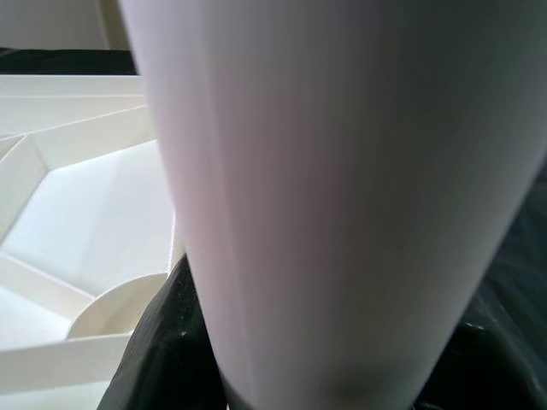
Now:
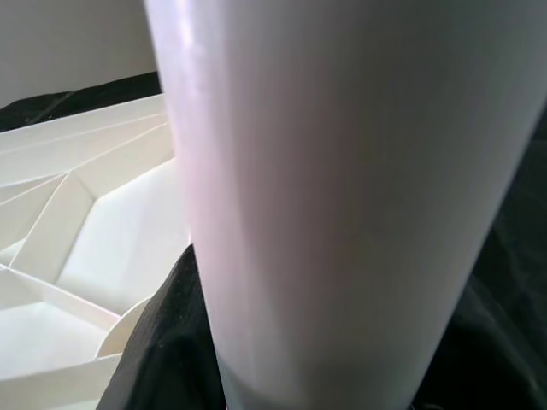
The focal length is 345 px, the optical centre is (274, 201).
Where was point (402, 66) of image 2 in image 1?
out of view
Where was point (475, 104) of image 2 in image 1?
out of view
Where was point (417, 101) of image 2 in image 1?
out of view
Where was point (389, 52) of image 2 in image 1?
out of view
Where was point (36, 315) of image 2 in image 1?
out of view
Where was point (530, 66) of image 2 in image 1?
out of view
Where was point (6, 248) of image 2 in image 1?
out of view
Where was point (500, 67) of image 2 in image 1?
out of view
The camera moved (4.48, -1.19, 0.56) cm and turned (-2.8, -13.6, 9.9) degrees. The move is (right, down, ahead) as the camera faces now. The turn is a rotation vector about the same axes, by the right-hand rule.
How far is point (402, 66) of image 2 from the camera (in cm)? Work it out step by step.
Match in image 1: out of view, so can't triangulate
Depth by eye ≈ 4.1 cm
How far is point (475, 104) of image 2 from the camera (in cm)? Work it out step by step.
Match in image 1: out of view, so can't triangulate
Depth by eye ≈ 4.4 cm
